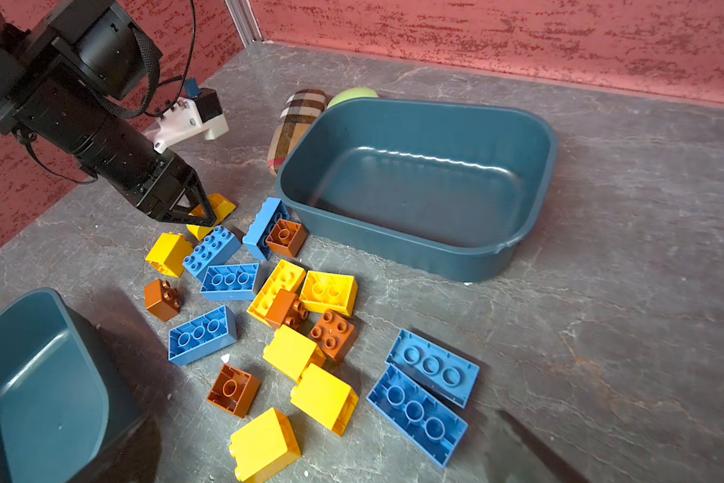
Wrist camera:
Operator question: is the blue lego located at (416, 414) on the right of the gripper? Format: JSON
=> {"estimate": true}
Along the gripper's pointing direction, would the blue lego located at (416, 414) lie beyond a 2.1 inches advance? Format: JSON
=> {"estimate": true}
